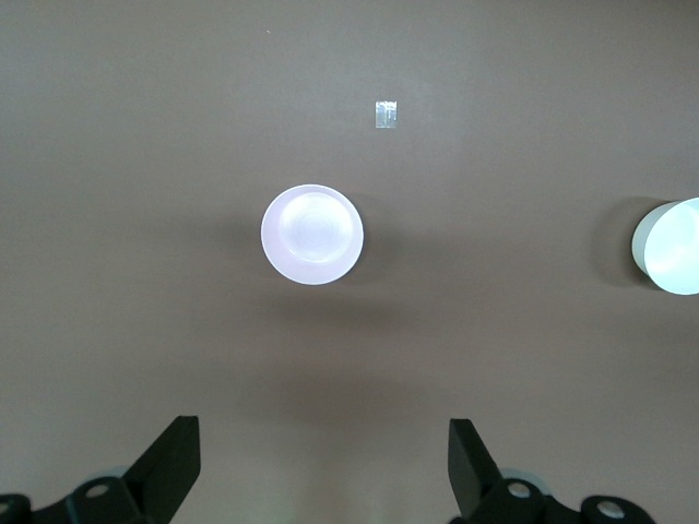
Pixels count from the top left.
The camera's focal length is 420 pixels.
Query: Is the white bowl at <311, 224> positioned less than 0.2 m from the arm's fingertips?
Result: nope
